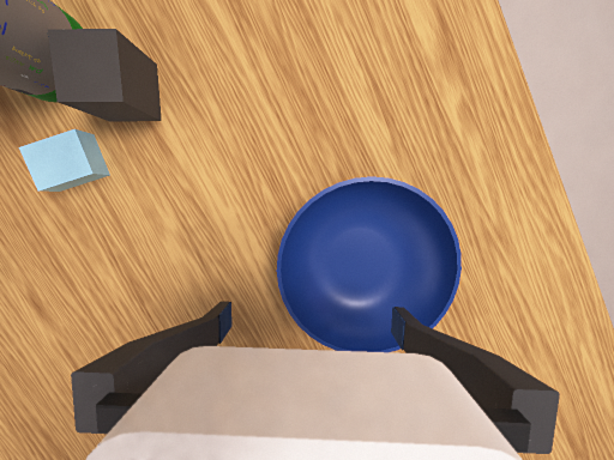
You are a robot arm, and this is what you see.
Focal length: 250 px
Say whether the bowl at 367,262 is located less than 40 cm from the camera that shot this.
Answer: Yep.
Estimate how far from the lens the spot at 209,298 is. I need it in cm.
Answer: 22.3 cm.
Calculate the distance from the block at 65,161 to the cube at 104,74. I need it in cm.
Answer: 7.9 cm.
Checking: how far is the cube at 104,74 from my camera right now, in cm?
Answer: 15.9 cm.
